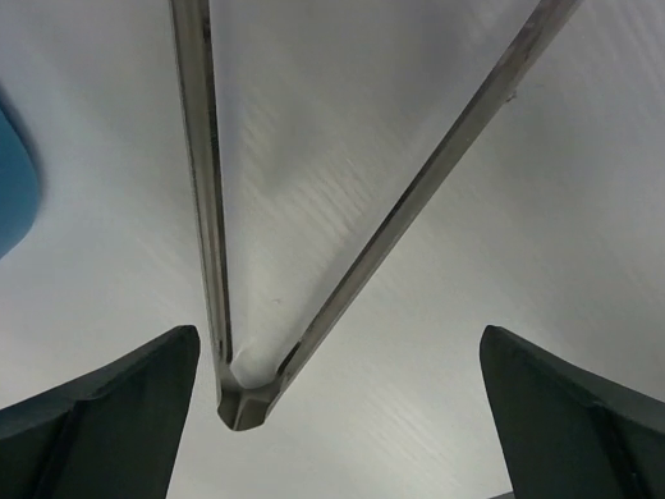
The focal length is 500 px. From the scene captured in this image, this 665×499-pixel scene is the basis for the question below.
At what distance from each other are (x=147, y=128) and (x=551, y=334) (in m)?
0.174

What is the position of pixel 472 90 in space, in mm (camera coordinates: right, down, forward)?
(43, -49, 155)

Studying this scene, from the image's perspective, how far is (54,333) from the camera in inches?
9.37

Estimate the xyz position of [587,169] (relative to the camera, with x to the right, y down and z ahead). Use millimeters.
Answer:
(84, -26, 163)

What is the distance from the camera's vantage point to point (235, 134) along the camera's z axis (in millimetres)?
173

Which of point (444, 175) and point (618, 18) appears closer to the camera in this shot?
point (618, 18)

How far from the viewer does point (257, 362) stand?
9.12 inches

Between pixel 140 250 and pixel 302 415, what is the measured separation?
0.370 feet

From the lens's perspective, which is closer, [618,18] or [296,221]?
[618,18]

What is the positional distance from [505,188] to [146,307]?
0.516ft

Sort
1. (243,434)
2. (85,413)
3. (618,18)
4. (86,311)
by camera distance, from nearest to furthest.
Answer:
(85,413) → (618,18) → (86,311) → (243,434)

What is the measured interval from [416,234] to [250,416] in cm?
13.5

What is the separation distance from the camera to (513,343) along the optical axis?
0.412 ft

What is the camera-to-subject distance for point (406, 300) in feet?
0.661

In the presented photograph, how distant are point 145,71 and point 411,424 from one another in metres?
0.191

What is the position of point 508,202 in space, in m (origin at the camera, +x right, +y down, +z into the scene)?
(0.061, -0.016, 0.173)

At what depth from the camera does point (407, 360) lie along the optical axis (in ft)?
0.718

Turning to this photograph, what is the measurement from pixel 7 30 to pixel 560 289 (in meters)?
0.211

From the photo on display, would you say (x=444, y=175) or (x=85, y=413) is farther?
(x=444, y=175)

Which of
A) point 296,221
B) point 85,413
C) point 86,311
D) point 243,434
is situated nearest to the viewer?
point 85,413

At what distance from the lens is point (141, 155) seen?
0.596 ft

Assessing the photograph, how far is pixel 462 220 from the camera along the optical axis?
0.588 ft

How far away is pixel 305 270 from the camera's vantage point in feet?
0.655
